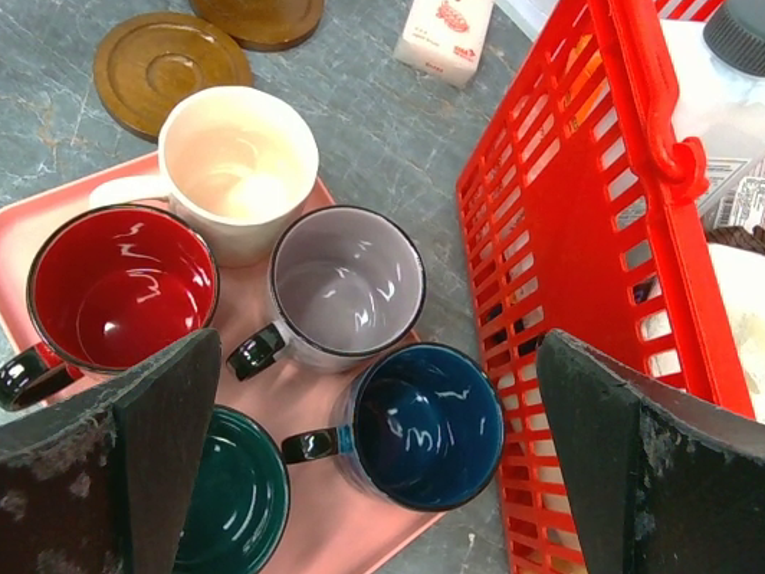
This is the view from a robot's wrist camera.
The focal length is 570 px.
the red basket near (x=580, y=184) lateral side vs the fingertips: right
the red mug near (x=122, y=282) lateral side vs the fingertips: left
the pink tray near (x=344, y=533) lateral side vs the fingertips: left
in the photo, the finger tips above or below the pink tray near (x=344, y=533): above
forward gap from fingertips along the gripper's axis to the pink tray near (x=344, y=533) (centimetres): 1.7
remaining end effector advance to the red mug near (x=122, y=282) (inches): 5.3
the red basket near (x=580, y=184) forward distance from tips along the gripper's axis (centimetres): 12.8
